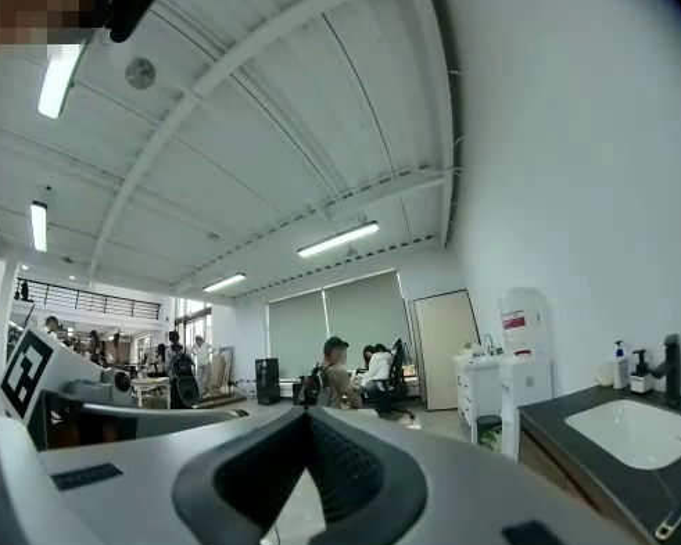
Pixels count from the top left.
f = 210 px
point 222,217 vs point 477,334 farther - Point 477,334
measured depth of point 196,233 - 265cm
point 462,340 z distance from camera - 308cm
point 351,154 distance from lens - 209cm
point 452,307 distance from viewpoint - 338cm
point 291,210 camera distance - 273cm
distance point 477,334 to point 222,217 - 419cm
